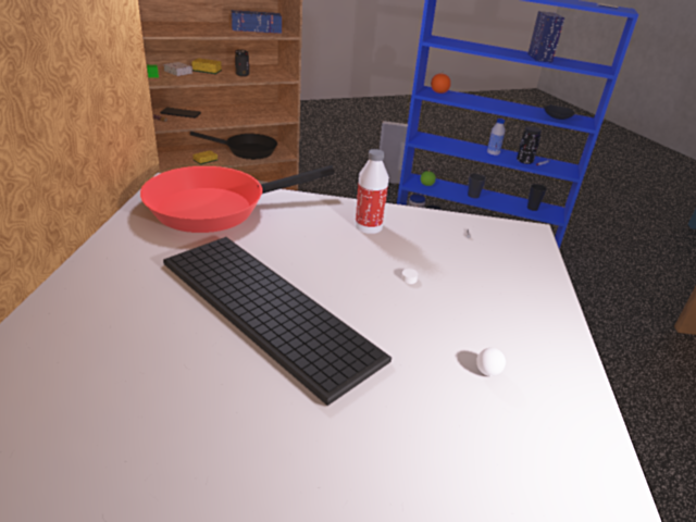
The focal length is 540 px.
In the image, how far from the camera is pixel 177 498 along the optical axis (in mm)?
617

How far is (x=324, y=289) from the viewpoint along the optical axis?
3.142 feet

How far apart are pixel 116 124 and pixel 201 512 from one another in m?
0.778

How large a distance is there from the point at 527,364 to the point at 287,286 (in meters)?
0.415

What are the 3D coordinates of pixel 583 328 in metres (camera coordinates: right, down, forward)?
(0.410, 0.119, 0.915)

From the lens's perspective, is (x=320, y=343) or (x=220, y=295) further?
(x=220, y=295)

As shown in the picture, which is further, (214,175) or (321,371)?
(214,175)

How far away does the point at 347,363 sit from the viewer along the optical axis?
78.7 cm

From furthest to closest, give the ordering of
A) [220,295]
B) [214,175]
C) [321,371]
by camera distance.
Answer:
1. [214,175]
2. [220,295]
3. [321,371]

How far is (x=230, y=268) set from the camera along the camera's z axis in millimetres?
963

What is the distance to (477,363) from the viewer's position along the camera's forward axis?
2.616ft

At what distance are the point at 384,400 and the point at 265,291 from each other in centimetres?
28.6

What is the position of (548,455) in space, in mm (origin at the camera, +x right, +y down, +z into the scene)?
(263, 255, 692)

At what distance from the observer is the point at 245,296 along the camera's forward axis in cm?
90.4

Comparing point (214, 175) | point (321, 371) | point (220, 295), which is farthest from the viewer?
point (214, 175)

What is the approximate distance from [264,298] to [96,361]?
258 millimetres

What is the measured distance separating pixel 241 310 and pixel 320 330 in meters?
0.130

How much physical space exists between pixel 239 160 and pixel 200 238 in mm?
1533

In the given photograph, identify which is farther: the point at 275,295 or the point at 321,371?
the point at 275,295

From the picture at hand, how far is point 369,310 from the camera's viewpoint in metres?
0.918

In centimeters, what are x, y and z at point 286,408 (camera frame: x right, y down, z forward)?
(-8.2, 19.8, 73.2)

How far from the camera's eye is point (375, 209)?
1101 millimetres

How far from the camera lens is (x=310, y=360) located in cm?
78.6
